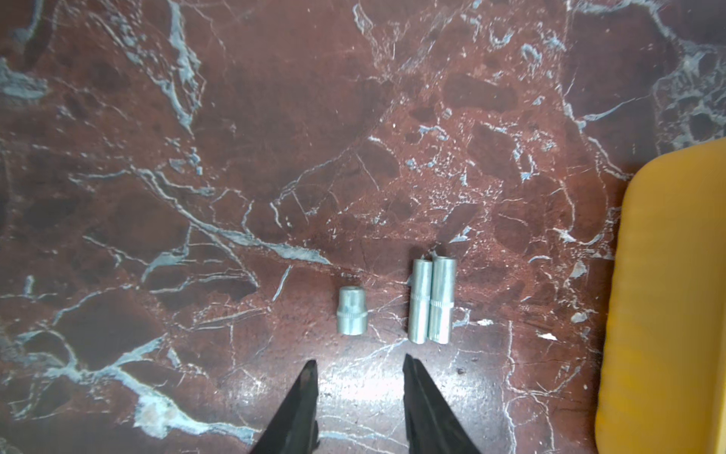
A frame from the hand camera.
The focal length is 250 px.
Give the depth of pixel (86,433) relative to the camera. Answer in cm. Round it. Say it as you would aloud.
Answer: fourteen centimetres
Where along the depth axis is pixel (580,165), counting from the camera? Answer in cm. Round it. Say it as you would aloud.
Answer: eighteen centimetres
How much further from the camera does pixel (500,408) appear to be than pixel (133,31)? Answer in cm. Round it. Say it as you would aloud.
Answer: three centimetres
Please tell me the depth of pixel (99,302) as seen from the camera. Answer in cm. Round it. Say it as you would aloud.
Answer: fourteen centimetres
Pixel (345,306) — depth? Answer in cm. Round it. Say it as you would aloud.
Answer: fourteen centimetres
